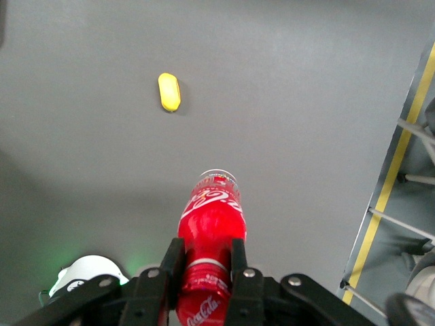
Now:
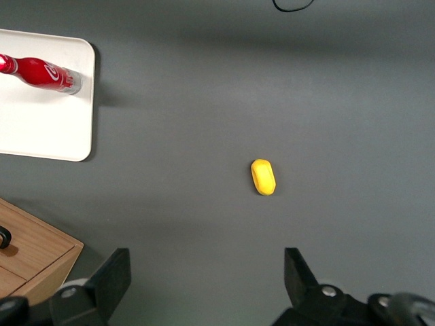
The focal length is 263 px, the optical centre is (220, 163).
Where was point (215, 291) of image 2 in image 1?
[115, 202]
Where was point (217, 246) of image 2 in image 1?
[119, 157]
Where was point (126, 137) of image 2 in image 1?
[35, 31]
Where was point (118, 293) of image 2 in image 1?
on the gripper
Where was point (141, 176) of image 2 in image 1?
[49, 75]
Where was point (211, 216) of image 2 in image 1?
[116, 126]
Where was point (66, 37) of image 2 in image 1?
out of view
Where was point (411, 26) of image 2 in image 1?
out of view
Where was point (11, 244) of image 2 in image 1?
out of view
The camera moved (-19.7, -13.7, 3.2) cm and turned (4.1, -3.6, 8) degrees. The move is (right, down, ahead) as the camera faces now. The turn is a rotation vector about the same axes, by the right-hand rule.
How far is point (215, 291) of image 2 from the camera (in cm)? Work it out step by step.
In image 1: (115, 202)
Lens distortion: small
With the camera's turn undone = (115, 202) rotated by (-4.1, 3.6, -8) degrees = (140, 233)
Parallax in x = 140 − 215 = -75 px
Pixels from centre = 140 − 220 = -80 px
Depth = (focal length × move right − pixels from centre × move ahead) / parallax = (263 × (-19.7) − (-80) × 3.2) / (-75) = (-5181.1 − (-256)) / (-75) = -4925.1 / (-75) = 65.7 cm
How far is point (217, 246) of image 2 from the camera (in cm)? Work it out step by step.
In image 1: (119, 157)
Lens distortion: small
With the camera's turn undone = (119, 157) rotated by (-4.1, 3.6, -8) degrees = (139, 188)
Parallax in x = 139 − 217 = -78 px
Pixels from centre = 139 − 220 = -81 px
Depth = (focal length × move right − pixels from centre × move ahead) / parallax = (263 × (-19.7) − (-81) × 3.2) / (-78) = (-5181.1 − (-259.2)) / (-78) = -4921.9 / (-78) = 63.1 cm
